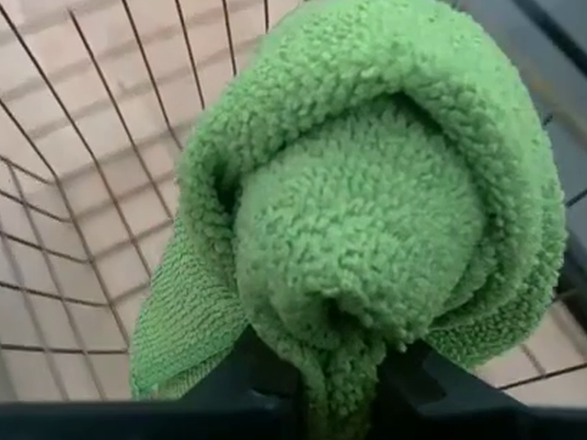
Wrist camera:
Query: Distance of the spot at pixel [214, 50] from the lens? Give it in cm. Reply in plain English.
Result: The spot at pixel [214, 50] sits 31.9 cm from the camera.
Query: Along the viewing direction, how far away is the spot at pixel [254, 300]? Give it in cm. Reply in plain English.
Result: Along the camera's viewing axis, the spot at pixel [254, 300] is 7.8 cm out.
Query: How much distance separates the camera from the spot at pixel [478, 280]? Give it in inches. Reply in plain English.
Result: The estimated depth of the spot at pixel [478, 280] from the camera is 3.4 in.
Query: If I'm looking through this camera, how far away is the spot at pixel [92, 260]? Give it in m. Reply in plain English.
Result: The camera sees the spot at pixel [92, 260] at a depth of 0.259 m.
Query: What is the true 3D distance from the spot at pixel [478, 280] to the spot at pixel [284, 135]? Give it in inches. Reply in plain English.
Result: The distance of the spot at pixel [478, 280] from the spot at pixel [284, 135] is about 1.7 in.
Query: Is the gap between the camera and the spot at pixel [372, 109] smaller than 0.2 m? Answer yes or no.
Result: yes
